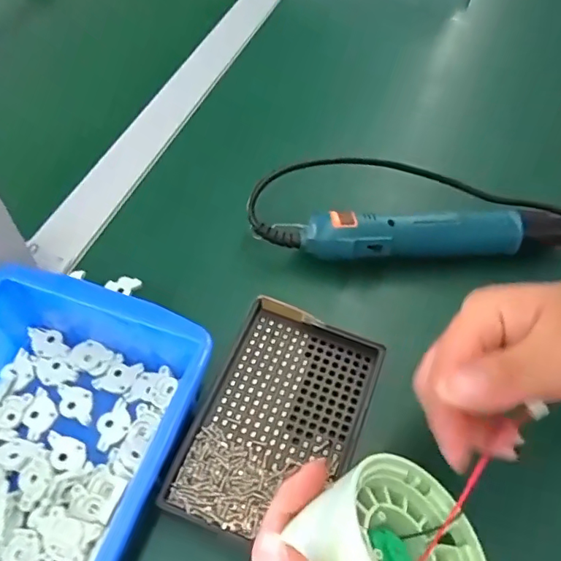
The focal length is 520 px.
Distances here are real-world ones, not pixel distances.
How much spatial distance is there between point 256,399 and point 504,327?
151 mm

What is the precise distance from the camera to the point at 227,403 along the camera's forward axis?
31.2 centimetres

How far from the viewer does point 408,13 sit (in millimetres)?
661

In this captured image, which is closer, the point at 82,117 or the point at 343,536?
the point at 343,536

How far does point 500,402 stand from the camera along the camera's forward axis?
20.9 cm

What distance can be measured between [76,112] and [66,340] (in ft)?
2.85

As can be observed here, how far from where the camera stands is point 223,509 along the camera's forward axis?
27.0cm

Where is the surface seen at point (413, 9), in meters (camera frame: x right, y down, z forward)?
(0.165, -0.337, 0.656)

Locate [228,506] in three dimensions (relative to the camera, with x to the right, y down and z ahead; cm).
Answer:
(-2.7, 11.8, 27.1)

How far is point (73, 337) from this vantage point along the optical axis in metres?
0.33

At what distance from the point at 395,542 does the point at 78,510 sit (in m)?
0.17

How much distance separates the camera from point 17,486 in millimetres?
281

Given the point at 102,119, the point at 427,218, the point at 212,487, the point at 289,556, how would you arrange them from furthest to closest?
the point at 102,119
the point at 427,218
the point at 212,487
the point at 289,556

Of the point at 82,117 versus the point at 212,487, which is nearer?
the point at 212,487

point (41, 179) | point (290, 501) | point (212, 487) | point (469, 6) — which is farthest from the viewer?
point (41, 179)

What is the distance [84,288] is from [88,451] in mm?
93

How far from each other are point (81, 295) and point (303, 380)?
14.2 cm

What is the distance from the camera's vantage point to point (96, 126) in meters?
1.05

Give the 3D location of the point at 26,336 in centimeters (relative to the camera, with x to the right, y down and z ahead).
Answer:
(-16.2, 3.6, 33.2)

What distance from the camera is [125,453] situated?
281 mm

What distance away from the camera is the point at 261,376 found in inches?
12.73

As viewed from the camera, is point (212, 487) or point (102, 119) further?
point (102, 119)

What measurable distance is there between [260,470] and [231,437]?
0.03 meters
